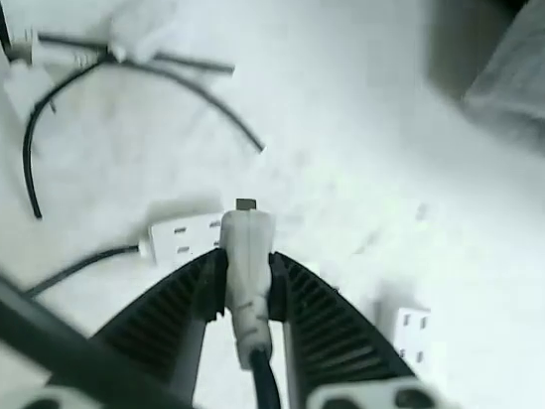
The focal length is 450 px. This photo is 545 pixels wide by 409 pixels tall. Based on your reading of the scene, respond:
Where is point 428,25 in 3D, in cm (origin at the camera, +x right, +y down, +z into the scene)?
(12.5, -14.4, 36.2)

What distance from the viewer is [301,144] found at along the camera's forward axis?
314 millimetres

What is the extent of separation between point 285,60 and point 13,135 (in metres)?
0.187

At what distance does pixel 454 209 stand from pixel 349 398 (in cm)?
28.6

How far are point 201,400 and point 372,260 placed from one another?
14.3 centimetres

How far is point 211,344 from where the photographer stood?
10.92 inches

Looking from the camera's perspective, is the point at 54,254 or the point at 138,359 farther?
the point at 54,254

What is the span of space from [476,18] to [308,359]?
37.7cm

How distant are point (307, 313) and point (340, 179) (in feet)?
0.719

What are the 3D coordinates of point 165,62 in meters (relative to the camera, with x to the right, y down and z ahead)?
(-0.073, -0.097, 0.302)

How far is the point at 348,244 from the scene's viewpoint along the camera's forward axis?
0.309m

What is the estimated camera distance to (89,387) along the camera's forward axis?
6.6 cm

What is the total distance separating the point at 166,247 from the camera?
27.4cm

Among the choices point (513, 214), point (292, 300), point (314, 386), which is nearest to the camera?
point (314, 386)

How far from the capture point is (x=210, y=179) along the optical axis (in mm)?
294

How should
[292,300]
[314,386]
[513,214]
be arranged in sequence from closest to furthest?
[314,386] → [292,300] → [513,214]

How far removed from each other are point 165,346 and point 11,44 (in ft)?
0.888

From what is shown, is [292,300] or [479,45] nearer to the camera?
[292,300]

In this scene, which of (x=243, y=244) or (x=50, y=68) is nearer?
(x=243, y=244)

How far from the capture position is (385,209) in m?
0.321

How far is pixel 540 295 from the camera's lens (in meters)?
0.340

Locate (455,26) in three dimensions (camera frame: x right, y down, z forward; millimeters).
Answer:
(149, -145, 368)

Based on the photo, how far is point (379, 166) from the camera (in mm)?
326
